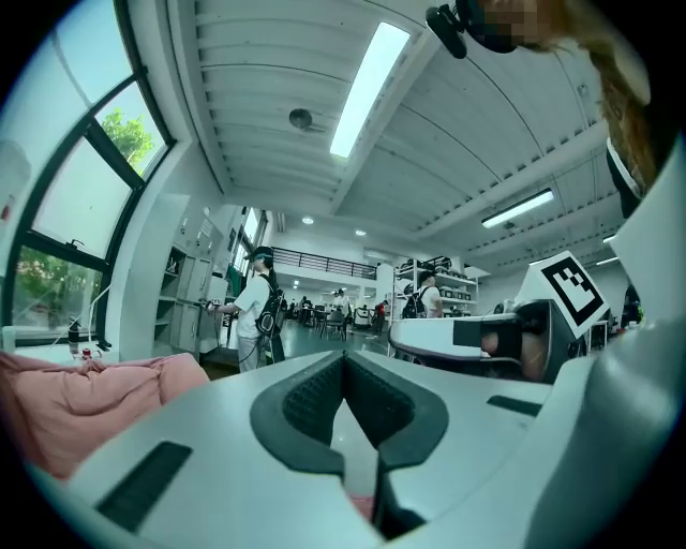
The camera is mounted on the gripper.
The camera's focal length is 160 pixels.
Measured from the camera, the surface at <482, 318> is 0.09 metres away.
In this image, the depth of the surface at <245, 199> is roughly 2.46 metres.
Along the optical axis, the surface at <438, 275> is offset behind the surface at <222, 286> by 0.77 metres.
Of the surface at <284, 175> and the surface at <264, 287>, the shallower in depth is the surface at <264, 287>.
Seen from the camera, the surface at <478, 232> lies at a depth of 2.98 metres.
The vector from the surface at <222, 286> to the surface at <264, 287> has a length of 1.19 metres.
